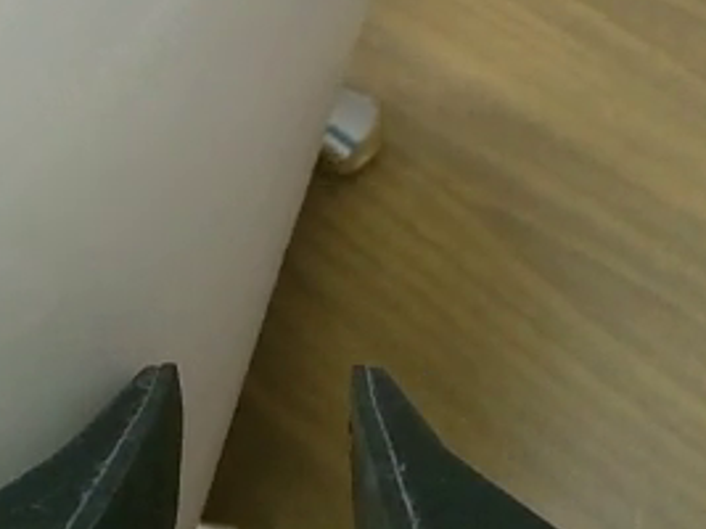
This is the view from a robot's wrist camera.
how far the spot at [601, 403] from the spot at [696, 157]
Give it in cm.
7.2 cm.
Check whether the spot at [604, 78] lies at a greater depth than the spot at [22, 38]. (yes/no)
Yes.
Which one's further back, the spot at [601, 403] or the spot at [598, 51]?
The spot at [598, 51].
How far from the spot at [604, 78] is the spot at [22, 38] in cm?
20.5 cm.
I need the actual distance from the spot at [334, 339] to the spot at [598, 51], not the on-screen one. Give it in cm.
11.2 cm.
